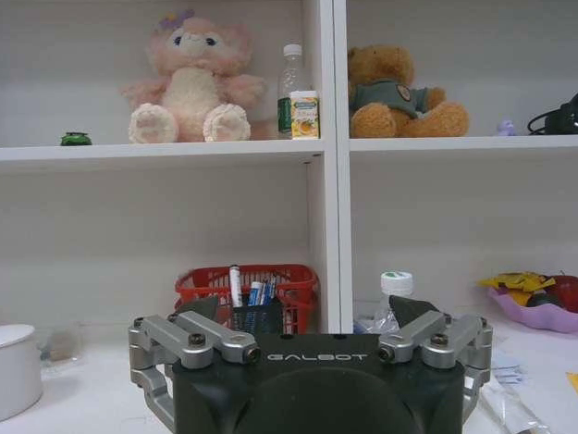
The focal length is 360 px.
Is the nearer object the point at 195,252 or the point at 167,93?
the point at 167,93

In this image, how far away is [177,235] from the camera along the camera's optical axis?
0.768 meters

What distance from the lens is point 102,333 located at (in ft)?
2.359

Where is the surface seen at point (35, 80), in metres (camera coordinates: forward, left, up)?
(0.732, 0.519, 0.281)

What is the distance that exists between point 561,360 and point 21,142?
1.057 meters

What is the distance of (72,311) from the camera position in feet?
2.504

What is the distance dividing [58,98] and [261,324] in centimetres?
62.8

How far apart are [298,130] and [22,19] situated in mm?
629

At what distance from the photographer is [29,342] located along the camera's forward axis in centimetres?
46.9

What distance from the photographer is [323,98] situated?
1.766ft

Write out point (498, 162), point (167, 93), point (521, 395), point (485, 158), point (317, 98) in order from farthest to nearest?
point (498, 162), point (485, 158), point (167, 93), point (317, 98), point (521, 395)

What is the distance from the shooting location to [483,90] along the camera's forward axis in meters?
0.799

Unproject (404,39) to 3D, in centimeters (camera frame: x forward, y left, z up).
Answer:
(77.9, -24.9, 38.3)

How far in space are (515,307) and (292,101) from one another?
1.831ft

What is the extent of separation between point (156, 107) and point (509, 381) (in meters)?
0.627

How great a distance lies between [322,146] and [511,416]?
1.324 ft

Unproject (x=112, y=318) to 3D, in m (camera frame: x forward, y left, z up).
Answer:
(0.769, 0.380, -0.219)

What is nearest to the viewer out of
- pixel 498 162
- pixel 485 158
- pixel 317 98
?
pixel 317 98

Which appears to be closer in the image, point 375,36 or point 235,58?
point 235,58

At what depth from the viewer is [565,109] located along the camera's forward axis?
0.666 meters

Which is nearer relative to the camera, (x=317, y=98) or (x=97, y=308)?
(x=317, y=98)

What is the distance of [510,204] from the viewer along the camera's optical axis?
0.814m

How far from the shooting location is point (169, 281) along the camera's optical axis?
0.773 m
